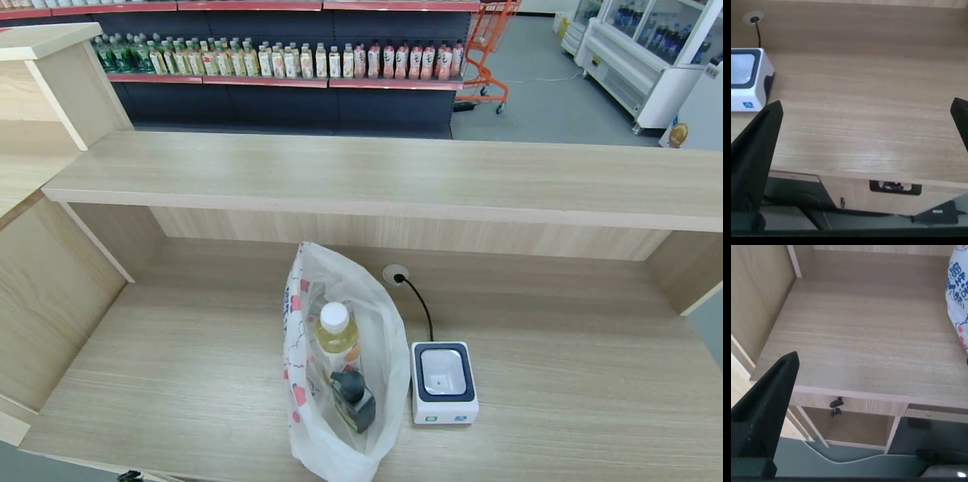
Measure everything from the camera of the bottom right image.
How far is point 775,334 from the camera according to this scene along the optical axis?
0.455m

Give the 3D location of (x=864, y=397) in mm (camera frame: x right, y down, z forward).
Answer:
(27, 62, 385)

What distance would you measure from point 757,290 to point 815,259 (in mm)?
243

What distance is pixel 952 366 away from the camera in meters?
0.390

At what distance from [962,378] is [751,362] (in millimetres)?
406

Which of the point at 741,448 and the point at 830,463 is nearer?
the point at 741,448

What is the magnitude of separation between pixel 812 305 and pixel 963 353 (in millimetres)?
338

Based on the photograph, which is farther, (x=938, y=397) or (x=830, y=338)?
(x=830, y=338)

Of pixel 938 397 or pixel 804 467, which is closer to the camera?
pixel 938 397

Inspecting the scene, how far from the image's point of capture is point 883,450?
3.160 ft

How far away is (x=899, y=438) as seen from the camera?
994 millimetres

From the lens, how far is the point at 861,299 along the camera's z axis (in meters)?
0.507

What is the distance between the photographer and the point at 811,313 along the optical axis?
1.594 ft

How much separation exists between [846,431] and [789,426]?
0.242m

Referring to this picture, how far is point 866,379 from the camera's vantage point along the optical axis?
385 mm

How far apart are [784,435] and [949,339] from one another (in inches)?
30.70

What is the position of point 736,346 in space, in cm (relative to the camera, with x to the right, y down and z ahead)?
(-20.4, -3.0, 40.4)

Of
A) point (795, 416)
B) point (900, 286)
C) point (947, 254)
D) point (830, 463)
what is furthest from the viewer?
point (830, 463)

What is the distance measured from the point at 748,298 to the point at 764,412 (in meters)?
0.381

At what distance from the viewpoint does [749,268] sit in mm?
404

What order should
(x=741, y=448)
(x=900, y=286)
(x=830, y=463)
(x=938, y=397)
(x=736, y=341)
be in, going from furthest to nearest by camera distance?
(x=830, y=463), (x=900, y=286), (x=736, y=341), (x=938, y=397), (x=741, y=448)

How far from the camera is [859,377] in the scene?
1.273ft

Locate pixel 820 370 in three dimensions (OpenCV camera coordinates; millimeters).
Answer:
(-51, 13, 401)
